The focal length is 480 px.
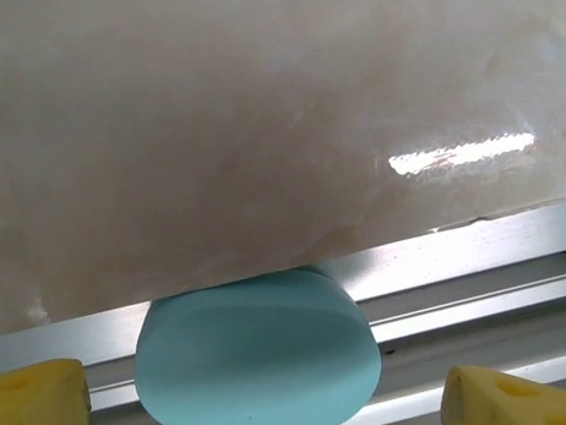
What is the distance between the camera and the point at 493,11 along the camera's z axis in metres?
0.097

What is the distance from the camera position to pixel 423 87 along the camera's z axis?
0.101 m

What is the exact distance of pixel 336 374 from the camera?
118 mm

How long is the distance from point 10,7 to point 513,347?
0.143 meters

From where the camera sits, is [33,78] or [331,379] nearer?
[33,78]

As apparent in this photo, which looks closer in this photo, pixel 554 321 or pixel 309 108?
pixel 309 108

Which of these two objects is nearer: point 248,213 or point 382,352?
point 248,213

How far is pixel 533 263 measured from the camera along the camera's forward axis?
130 millimetres

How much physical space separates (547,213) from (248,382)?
0.279 ft

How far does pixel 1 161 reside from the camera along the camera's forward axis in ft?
0.306

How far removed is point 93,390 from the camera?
0.395 ft

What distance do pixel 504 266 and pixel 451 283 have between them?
0.014 metres

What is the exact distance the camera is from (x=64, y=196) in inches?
3.84

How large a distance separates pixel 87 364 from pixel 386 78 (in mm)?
96

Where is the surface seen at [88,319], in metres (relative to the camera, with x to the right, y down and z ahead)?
(-0.046, 0.025, 0.111)

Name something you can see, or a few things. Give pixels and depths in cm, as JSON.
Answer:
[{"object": "metal rail", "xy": [516, 268], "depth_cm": 12.9}, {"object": "cyan case", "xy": [256, 354], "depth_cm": 11.2}]

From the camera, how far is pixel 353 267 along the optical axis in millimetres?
123

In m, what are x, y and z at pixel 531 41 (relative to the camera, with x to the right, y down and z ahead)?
(0.051, -0.035, 0.101)
